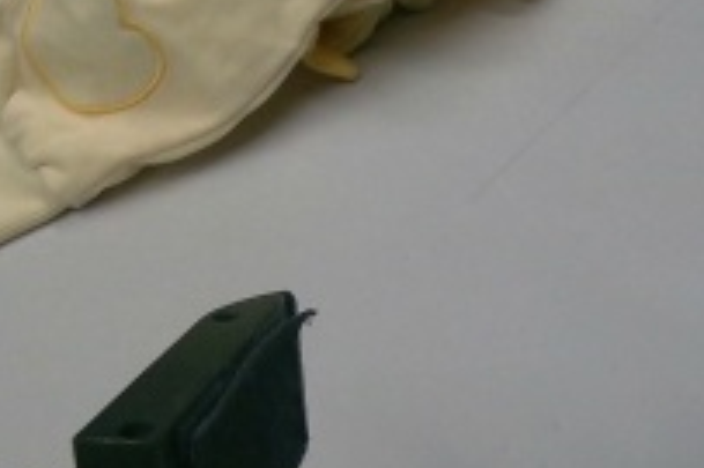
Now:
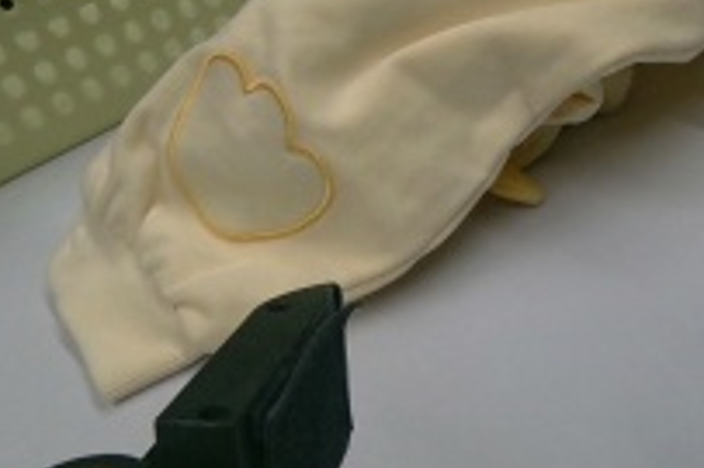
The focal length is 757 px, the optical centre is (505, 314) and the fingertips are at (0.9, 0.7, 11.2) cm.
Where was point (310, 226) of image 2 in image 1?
[149, 96]
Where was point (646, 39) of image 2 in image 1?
out of view
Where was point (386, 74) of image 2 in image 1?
out of view
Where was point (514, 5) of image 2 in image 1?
out of view
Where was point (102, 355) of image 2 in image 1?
out of view
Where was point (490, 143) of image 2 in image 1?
[297, 17]
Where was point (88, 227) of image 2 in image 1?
out of view
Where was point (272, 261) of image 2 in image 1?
[120, 127]
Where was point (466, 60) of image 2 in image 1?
out of view
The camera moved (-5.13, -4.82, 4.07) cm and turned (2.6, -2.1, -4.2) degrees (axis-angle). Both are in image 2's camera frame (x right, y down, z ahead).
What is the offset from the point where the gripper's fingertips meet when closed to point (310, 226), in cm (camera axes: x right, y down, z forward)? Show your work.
In image 1: (149, 96)
Lens distortion: small
With the camera's turn undone = (149, 96) rotated by (-2.6, 2.1, 4.2) degrees = (202, 112)
Shift in y = 112 - 226 = -114 px
Pixels from centre = 112 - 314 = -202 px
Depth = (focal length * move down - pixels from centre * move ahead) / shift = (757 * (-4.82) - (-202) * 4.07) / (-114) = (-3648.74 - (-822.14)) / (-114) = -2826.6 / (-114) = 24.8 cm
Right of the camera = (x - centre x) * depth / focal length = (310 - 505) * 24.8 / 757 = -6.4 cm
Down from the camera = (y - centre y) * depth / focal length = (226 - 314) * 24.8 / 757 = -2.9 cm
From the fingertips = (right, down, depth) - fingertips = (-6.4, -2.9, 24.8) - (0.9, 0.7, 11.2) = (-7.3, -3.6, 13.6) cm
Between the fingers? no
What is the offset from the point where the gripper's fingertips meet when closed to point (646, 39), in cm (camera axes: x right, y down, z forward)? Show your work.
In image 1: out of view, so can't triangulate
Estimated depth ~ 25.9 cm
Right of the camera = (x - centre x) * depth / focal length = (646 - 505) * 25.9 / 757 = 4.8 cm
Down from the camera = (y - centre y) * depth / focal length = (39 - 314) * 25.9 / 757 = -9.4 cm
From the fingertips = (right, down, depth) - fingertips = (4.8, -9.4, 25.9) - (0.9, 0.7, 11.2) = (3.9, -10.1, 14.7) cm
Between the fingers? no
